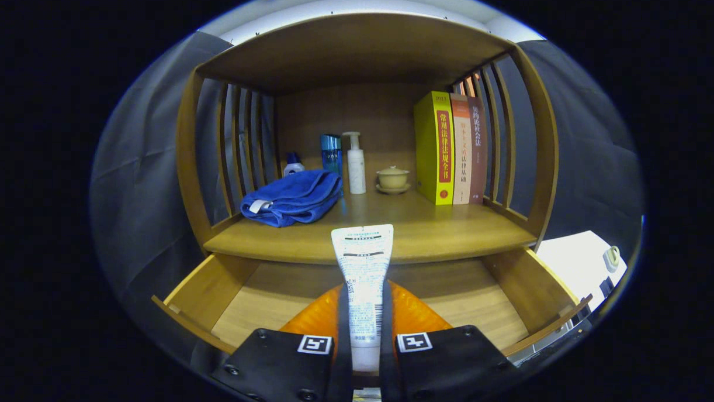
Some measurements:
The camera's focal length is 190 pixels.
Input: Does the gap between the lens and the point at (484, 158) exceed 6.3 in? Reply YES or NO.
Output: YES
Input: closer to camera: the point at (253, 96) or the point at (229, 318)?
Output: The point at (229, 318)
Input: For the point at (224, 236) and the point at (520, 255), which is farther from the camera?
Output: The point at (224, 236)
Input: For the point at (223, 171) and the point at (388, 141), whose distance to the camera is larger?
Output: The point at (388, 141)
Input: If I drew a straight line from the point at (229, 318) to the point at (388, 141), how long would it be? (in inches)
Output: About 23.6 in
